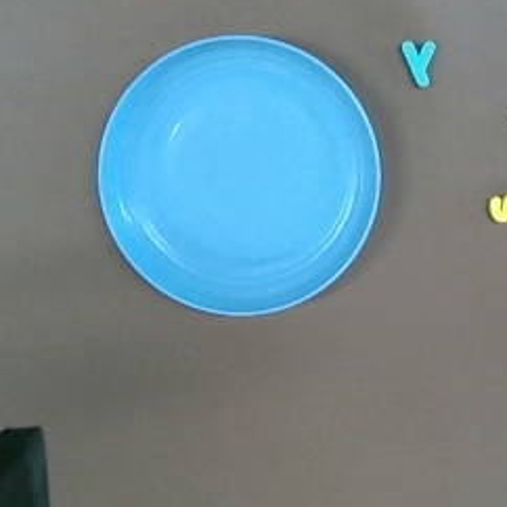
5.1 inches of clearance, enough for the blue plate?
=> Nope.
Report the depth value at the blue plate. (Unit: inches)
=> 23.1
